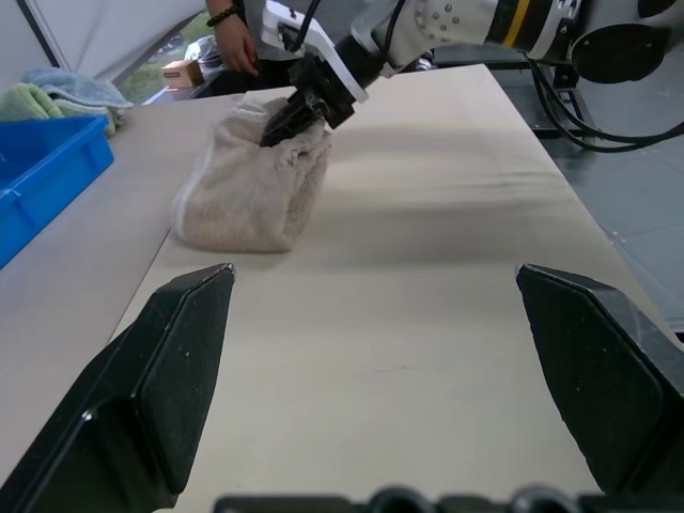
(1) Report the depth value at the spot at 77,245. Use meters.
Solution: The depth is 0.417 m.
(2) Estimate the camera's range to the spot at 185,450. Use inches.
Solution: I'd say 2.8 in.
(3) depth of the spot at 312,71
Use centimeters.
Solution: 35.3 cm.
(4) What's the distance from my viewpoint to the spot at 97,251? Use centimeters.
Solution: Its depth is about 40.3 cm.
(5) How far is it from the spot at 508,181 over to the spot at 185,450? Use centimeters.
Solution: ~39.2 cm
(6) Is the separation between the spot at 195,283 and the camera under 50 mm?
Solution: no
